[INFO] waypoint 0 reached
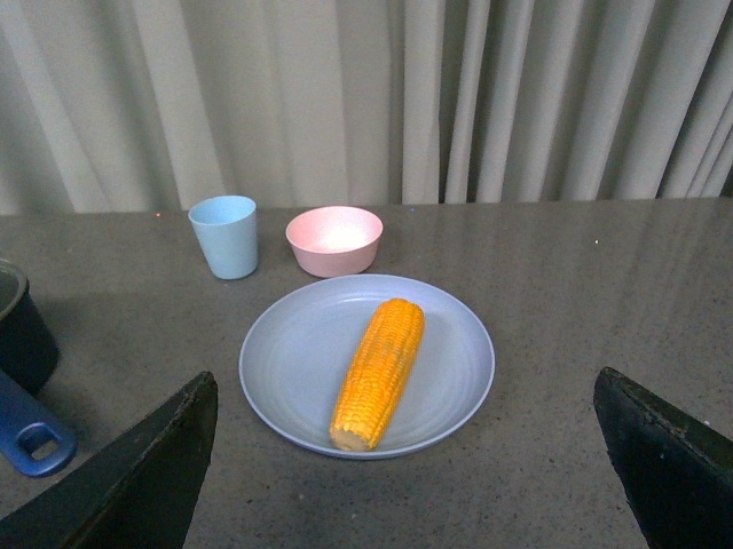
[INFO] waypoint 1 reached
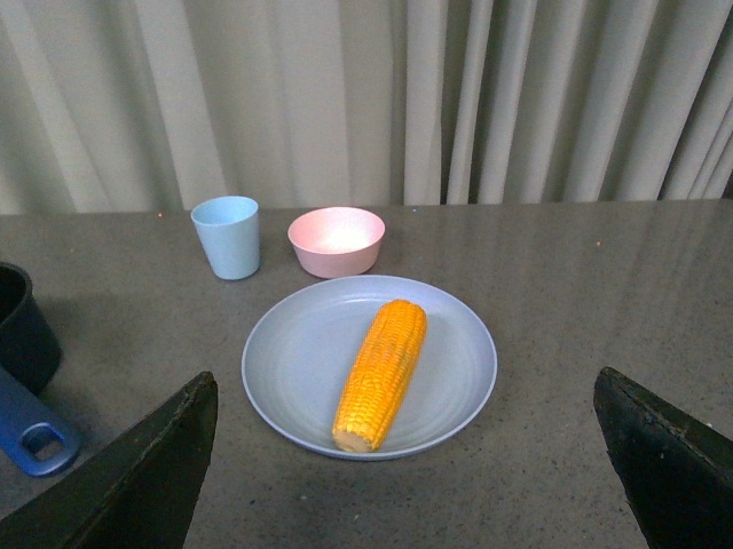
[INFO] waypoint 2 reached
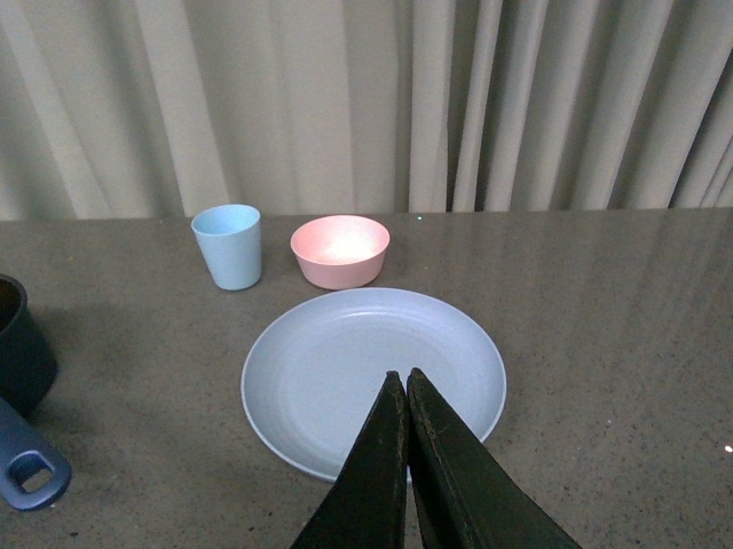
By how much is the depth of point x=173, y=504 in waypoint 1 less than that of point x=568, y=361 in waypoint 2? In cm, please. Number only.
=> 34.9
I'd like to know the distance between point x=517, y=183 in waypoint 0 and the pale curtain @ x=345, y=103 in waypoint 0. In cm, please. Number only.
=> 29.7
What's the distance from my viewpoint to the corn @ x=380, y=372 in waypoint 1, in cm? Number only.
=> 35.4
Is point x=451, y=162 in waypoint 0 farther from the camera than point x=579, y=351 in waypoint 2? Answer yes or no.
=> Yes
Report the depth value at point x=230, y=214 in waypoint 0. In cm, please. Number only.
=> 55.5
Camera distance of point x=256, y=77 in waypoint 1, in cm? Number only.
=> 62.3
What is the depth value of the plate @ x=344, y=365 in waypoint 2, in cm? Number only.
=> 42.1
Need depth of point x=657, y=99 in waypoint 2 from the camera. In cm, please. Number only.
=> 62.9
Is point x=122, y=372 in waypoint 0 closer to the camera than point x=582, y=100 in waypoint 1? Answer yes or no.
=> Yes
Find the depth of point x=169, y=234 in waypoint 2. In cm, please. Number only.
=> 65.7
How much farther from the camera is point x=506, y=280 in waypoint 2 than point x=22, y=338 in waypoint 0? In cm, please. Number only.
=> 15.9
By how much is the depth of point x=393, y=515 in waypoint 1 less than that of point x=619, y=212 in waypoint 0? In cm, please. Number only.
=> 37.7
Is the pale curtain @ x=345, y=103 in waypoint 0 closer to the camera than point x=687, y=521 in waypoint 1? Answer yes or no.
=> No
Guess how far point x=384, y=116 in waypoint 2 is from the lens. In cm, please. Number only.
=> 63.2
